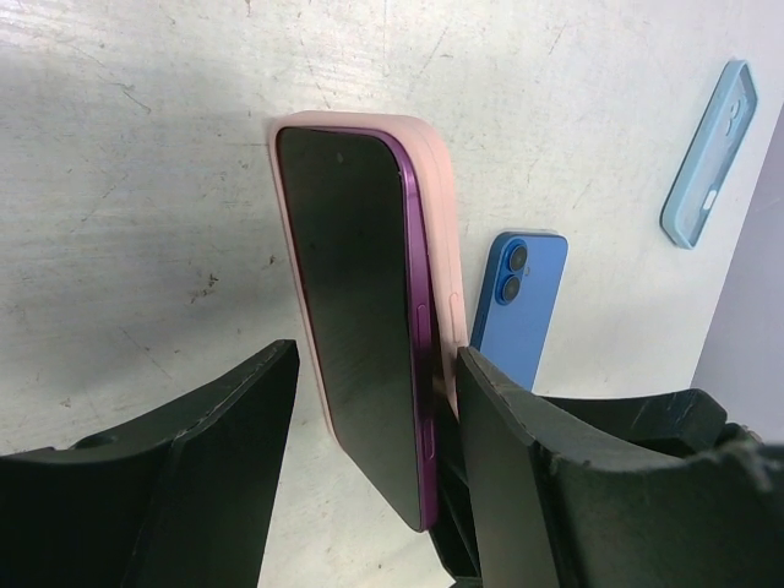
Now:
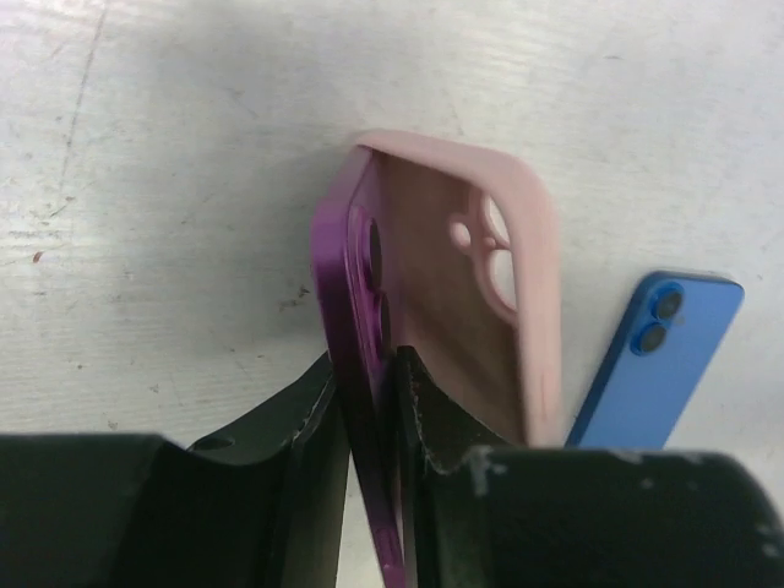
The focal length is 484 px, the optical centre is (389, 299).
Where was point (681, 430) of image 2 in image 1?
[544, 366]
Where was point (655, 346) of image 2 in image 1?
[514, 294]
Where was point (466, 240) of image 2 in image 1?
hidden
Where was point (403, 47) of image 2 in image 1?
[278, 45]
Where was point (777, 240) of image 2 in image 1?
[581, 200]
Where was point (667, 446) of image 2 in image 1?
[535, 385]
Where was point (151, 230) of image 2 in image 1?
[49, 231]
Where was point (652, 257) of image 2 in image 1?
[499, 221]
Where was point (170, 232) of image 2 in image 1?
[71, 230]
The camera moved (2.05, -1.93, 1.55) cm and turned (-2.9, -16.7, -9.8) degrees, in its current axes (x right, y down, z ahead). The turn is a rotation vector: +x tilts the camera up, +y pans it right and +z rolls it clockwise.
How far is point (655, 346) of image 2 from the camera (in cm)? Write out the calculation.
In image 1: (514, 294)
Lens distortion: small
Without the rotation = (514, 294) rotated by (2.9, 16.7, 9.8) degrees = (682, 305)
Parallax in y = 305 - 346 = -41 px
Pixels from centre = 305 - 299 = 6 px
Depth = (focal length * move down - pixels from centre * move ahead) / parallax = (484 * (-1.93) - 6 * 1.55) / (-41) = (-934.12 - 9.3) / (-41) = -943.42 / (-41) = 23.0 cm
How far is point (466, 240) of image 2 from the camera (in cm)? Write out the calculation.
In image 1: hidden, so can't triangulate
Depth by eye ≈ 15.4 cm
